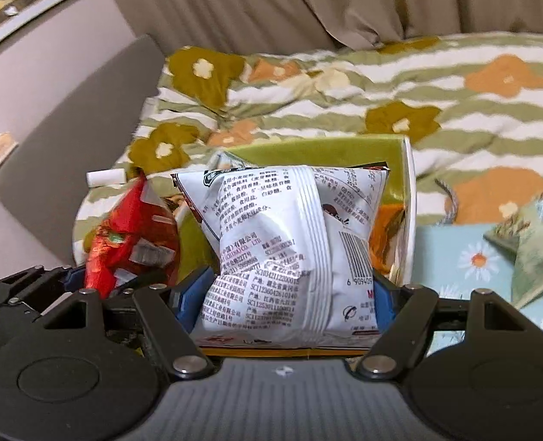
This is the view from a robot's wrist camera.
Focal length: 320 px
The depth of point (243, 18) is 128.0 cm.
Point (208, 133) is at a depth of 111.9 cm.
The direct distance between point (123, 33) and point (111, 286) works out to 166.9 cm.
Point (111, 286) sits 19.4 cm from the camera.
